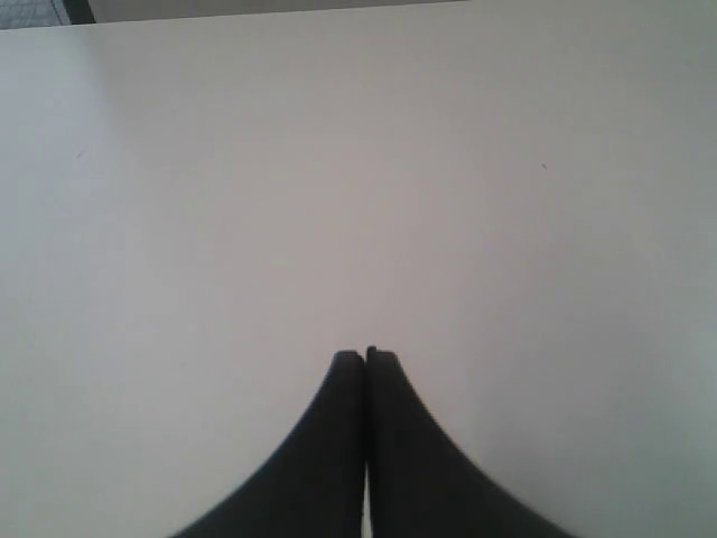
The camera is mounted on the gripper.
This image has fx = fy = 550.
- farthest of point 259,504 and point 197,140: point 197,140
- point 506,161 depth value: 0.405m
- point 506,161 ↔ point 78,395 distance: 0.310m
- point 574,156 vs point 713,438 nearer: point 713,438
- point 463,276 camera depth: 0.315m
